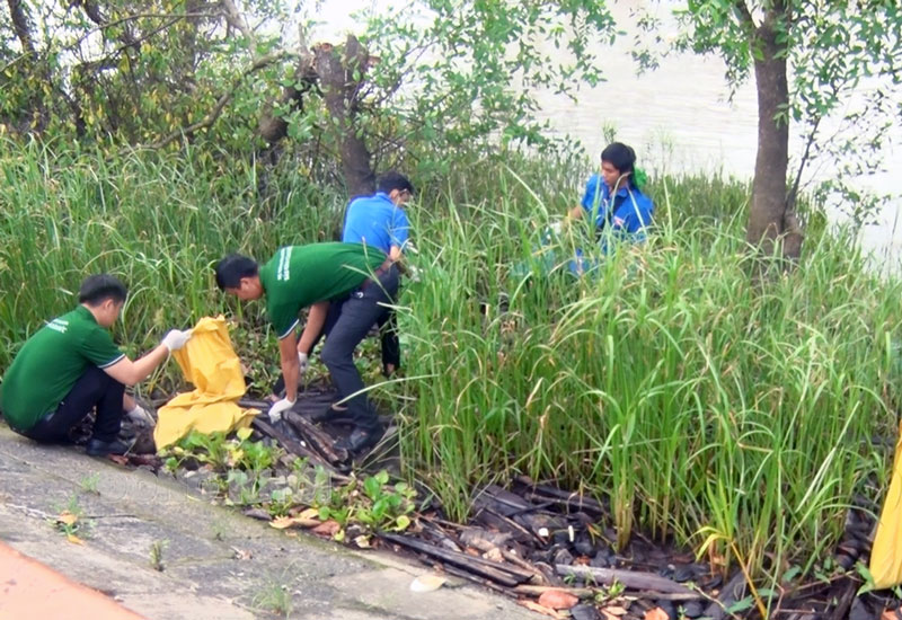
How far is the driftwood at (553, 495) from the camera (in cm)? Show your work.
Opposite edges: (512, 484), (605, 513)
Real size ~ 43.8 cm
Size in the image = sqrt((605 - 512)**2 + (513 - 484)**2) = 97 px
Focal length ~ 1200 px
Distance from the camera = focal length * real size / size in the image = 1200 * 43.8 / 97 = 541.9 cm
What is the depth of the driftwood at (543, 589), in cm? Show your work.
Opposite edges: (512, 589), (594, 594)
Real size ~ 32.4 cm
Size in the image = sqrt((594 - 512)**2 + (594 - 589)**2) = 82 px
Distance from the camera = focal length * real size / size in the image = 1200 * 32.4 / 82 = 474.1 cm
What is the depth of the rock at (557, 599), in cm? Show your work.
Opposite edges: (539, 594), (576, 604)
Real size ~ 14.8 cm
Size in the image = sqrt((576 - 539)**2 + (604 - 594)**2) = 38 px
Distance from the camera = focal length * real size / size in the image = 1200 * 14.8 / 38 = 467.4 cm
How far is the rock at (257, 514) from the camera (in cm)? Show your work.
Opposite edges: (242, 510), (272, 517)
Real size ~ 13.5 cm
Size in the image = sqrt((272 - 242)**2 + (517 - 510)**2) = 31 px
Distance from the camera = focal length * real size / size in the image = 1200 * 13.5 / 31 = 522.6 cm
